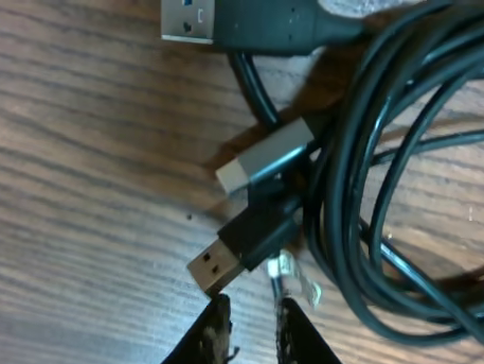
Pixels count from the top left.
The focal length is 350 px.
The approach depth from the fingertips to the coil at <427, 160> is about 3.5 centimeters.
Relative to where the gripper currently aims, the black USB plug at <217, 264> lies 1.1 centimeters to the left and 0.9 centimeters up.
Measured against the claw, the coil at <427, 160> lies right.
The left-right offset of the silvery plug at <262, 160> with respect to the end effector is 0.2 centimeters to the right.
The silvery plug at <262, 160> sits 9.6 centimeters from the camera.
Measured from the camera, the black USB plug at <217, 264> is 10.0 centimeters away.
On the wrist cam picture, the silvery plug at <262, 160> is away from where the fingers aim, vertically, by 3.8 centimeters up.
